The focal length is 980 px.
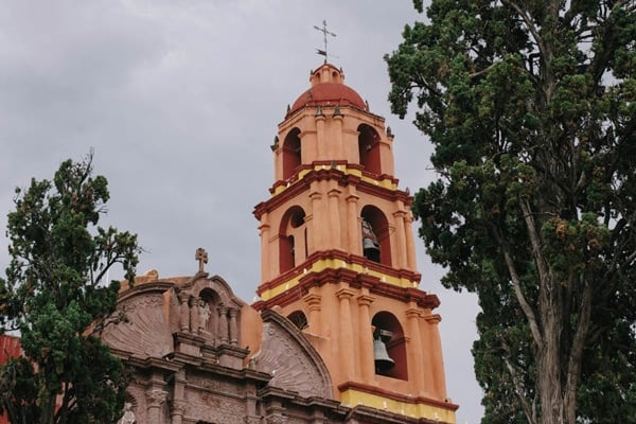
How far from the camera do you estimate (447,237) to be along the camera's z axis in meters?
15.4

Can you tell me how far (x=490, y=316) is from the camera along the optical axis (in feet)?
63.3

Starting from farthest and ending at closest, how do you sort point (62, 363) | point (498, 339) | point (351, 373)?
point (351, 373) > point (498, 339) > point (62, 363)

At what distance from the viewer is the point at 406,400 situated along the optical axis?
2289 cm

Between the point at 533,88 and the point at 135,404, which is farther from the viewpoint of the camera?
the point at 135,404

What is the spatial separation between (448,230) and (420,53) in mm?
2847

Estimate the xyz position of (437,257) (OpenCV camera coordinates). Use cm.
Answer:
(189, 71, 1555)

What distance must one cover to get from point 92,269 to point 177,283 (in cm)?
561

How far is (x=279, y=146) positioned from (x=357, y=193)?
307 cm

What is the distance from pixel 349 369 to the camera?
22156 millimetres

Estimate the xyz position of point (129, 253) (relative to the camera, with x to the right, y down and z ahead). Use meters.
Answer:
(-3.01, 0.67, 15.67)

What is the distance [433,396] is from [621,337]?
878 centimetres

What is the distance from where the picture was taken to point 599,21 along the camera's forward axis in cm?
1474

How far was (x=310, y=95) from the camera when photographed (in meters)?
27.0

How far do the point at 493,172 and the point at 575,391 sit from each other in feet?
10.8

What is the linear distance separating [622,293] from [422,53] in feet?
15.8

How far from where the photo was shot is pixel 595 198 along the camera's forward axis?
1355cm

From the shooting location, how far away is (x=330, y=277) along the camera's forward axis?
2314 cm

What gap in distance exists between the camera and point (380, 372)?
23.8 meters

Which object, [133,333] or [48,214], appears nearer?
[48,214]

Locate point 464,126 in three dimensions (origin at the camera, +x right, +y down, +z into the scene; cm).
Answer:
(217, -126, 1450)

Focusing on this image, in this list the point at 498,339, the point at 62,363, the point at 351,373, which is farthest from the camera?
the point at 351,373

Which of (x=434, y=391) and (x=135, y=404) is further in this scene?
(x=434, y=391)
